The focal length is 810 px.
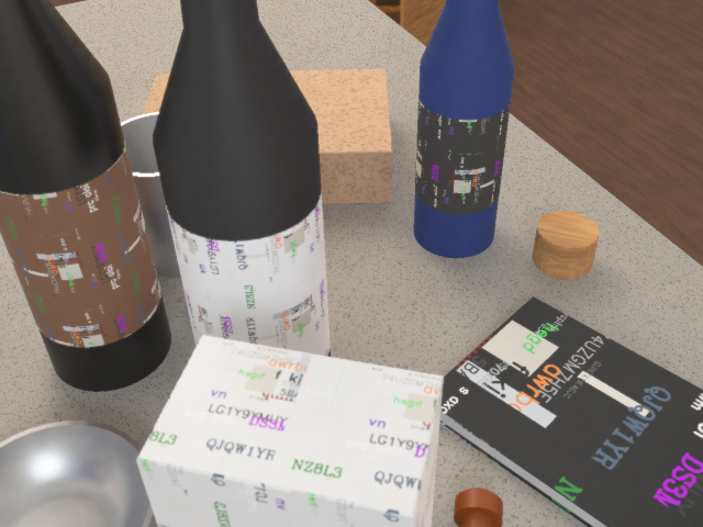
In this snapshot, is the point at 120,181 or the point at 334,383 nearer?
the point at 334,383

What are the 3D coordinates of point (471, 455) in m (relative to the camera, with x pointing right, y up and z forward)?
(0.068, -0.108, 0.460)

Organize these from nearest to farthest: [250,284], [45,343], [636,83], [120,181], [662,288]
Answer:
[250,284] → [120,181] → [45,343] → [662,288] → [636,83]

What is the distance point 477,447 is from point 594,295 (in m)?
0.156

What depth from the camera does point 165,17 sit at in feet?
2.963

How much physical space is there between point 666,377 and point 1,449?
379 mm

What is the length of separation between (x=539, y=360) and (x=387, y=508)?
259mm

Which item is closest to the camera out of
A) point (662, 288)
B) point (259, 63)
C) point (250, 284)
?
point (259, 63)

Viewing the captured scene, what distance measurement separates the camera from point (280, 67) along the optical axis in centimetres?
35.1

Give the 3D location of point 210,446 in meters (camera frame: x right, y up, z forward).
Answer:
(-0.048, -0.063, 0.279)

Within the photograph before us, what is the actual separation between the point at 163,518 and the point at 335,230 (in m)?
0.342

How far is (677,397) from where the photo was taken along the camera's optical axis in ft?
1.551

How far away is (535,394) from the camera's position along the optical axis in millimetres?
477

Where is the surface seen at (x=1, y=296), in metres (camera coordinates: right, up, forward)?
(-0.243, -0.023, 0.566)

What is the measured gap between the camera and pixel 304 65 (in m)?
0.812

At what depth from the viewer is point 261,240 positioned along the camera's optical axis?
0.373 meters

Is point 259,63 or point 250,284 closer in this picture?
point 259,63

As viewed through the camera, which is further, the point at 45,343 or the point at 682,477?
the point at 45,343

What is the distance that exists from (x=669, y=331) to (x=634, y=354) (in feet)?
0.152

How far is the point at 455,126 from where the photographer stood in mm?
516

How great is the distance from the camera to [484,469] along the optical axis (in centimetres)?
45.3

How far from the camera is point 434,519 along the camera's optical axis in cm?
43.0

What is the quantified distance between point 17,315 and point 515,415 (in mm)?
336
